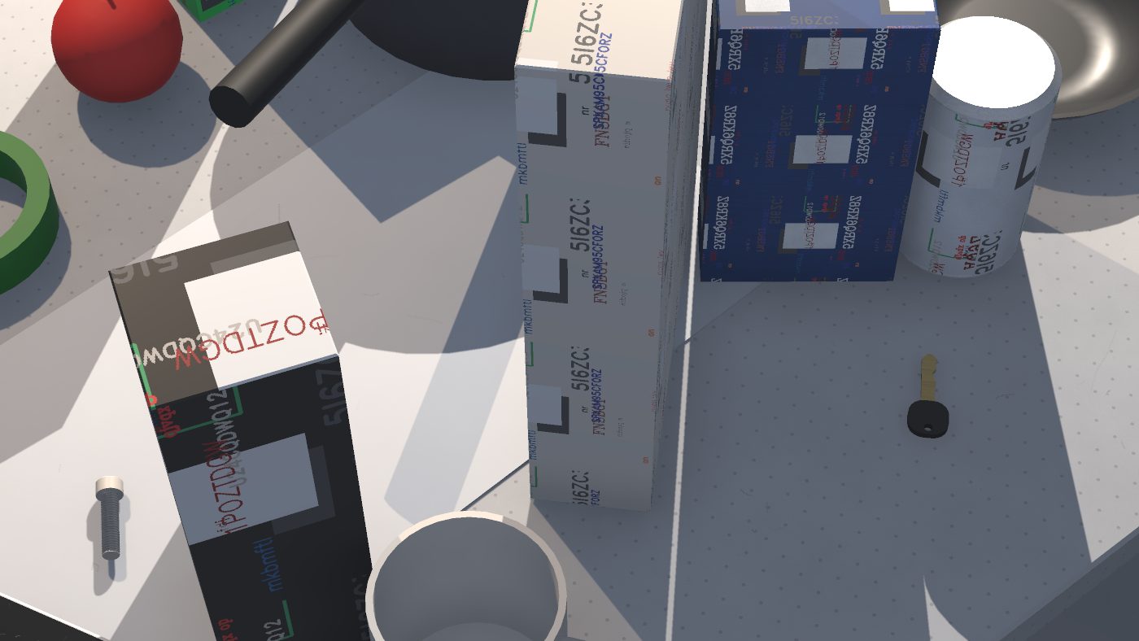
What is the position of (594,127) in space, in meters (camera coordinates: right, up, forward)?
(0.009, 0.069, 0.749)

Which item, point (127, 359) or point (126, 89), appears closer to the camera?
point (127, 359)

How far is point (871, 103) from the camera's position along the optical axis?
0.928 meters

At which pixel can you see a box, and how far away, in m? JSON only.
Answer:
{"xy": [812, 137], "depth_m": 0.945}

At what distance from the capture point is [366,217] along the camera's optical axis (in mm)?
1057

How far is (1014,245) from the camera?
102.7cm

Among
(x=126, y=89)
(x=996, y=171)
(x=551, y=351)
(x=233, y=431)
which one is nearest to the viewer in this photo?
(x=233, y=431)

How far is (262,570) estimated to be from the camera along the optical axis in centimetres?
83.0

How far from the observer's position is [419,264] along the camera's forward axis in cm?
103.9

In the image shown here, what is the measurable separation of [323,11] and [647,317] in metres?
0.238

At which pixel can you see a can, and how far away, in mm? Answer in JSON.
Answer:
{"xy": [979, 146], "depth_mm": 951}

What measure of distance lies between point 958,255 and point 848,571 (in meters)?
0.177

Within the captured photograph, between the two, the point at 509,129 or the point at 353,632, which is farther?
the point at 509,129

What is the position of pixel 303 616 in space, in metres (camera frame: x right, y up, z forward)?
(-0.111, -0.123, 0.868)

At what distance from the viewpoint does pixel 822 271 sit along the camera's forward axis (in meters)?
1.023

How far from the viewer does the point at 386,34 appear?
3.657 ft

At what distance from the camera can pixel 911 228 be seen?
101.7 centimetres

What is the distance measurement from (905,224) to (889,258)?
0.020 meters

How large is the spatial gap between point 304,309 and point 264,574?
0.136 meters
